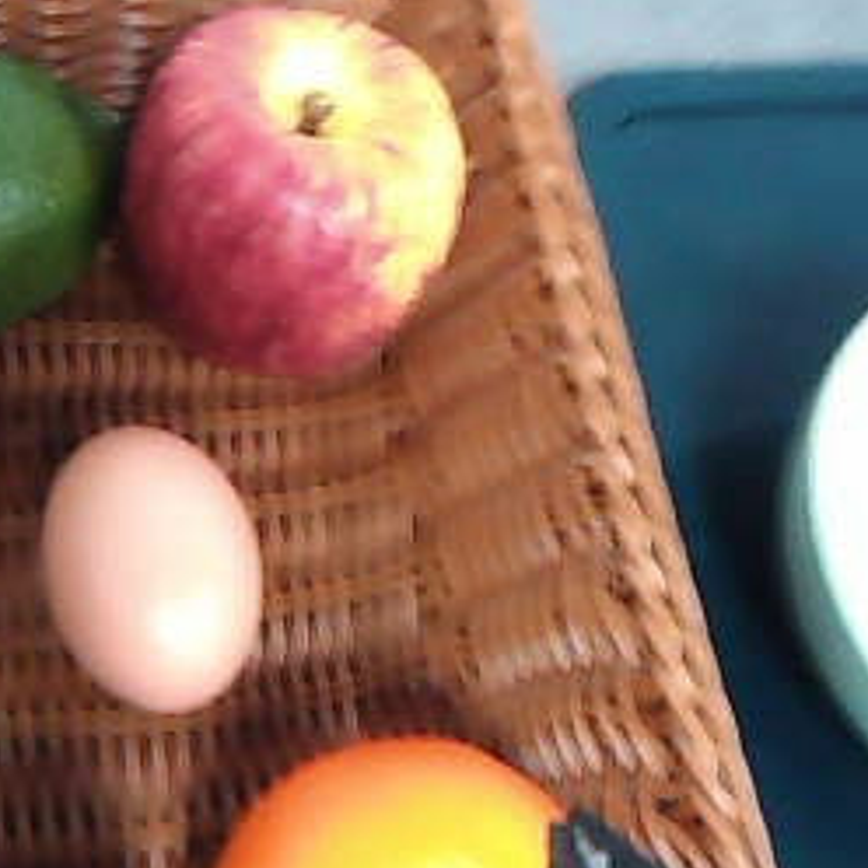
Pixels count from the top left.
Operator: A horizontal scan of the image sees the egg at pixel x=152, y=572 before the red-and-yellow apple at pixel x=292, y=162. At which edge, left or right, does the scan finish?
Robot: Right
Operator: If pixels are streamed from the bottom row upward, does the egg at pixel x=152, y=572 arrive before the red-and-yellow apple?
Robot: Yes
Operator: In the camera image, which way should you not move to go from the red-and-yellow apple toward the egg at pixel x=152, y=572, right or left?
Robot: Right
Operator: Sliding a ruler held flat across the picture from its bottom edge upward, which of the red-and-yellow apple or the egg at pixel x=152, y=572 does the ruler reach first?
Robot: The egg
